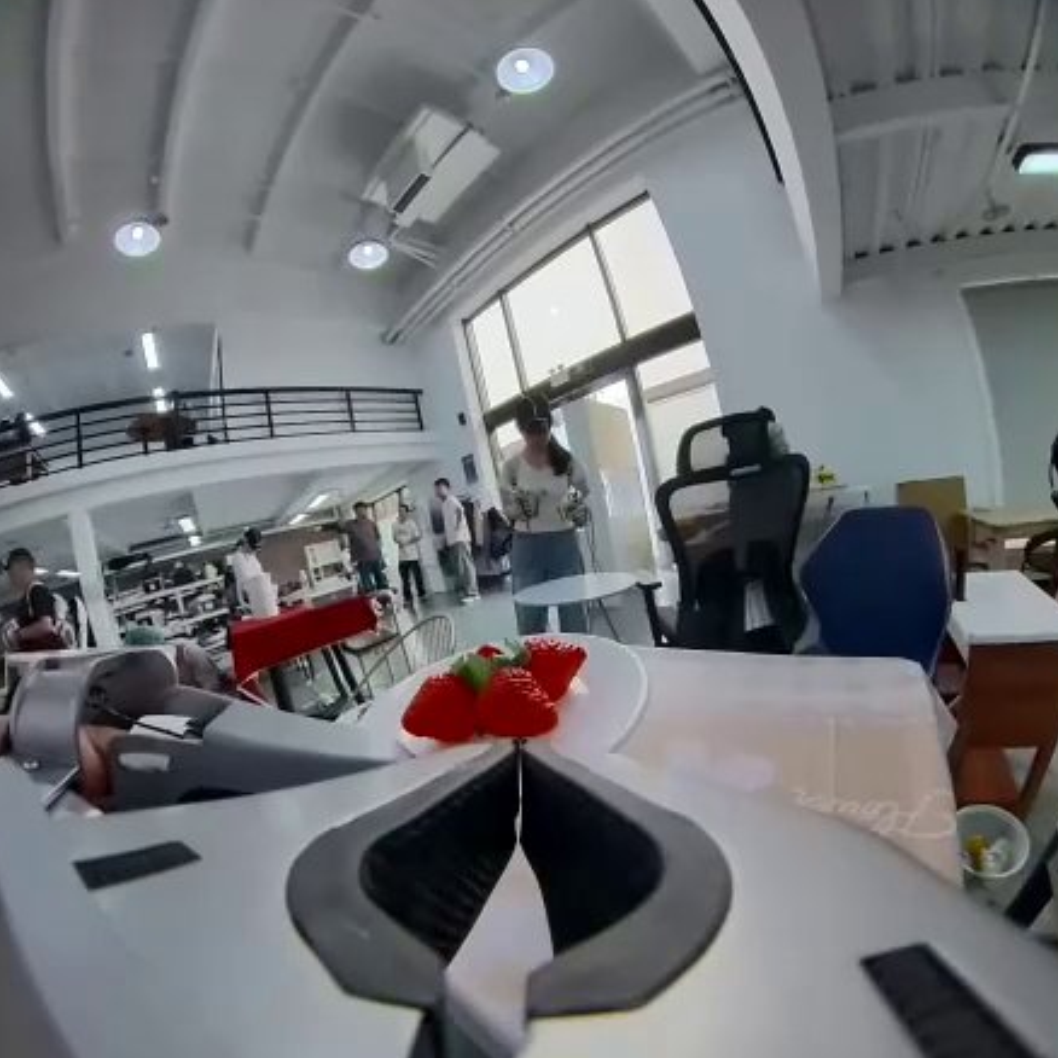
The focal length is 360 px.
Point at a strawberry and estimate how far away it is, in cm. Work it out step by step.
Pixel: (515, 708)
Opposite edges: (477, 724), (542, 692)
Size in pixels = √((542 − 477)² + (724 − 692)²) = 72 px
Actual size ≈ 2.9 cm
Distance = focal length × actual size / size in pixels = 360 × 2.9 / 72 = 14.5 cm
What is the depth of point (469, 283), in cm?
466.6
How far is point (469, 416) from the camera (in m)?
5.24
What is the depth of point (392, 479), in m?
5.99
